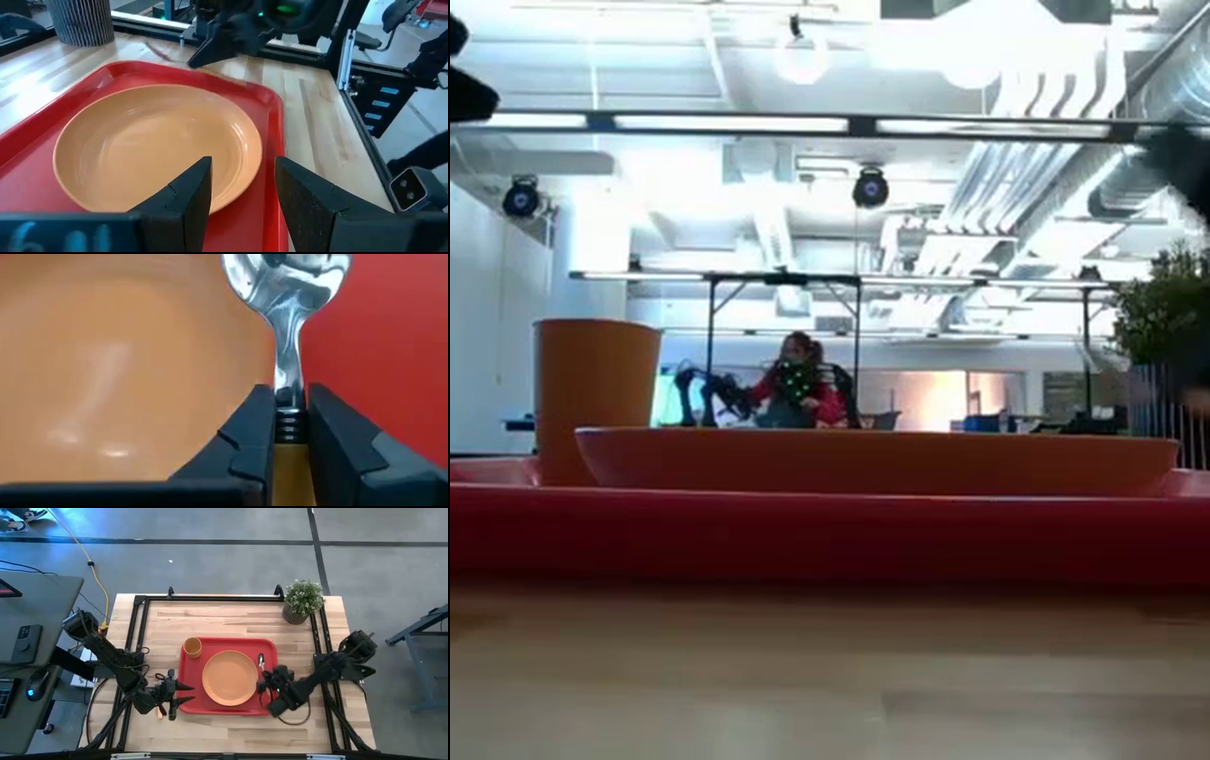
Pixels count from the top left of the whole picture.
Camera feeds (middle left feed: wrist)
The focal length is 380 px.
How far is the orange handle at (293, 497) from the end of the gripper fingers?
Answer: roughly 28 millimetres
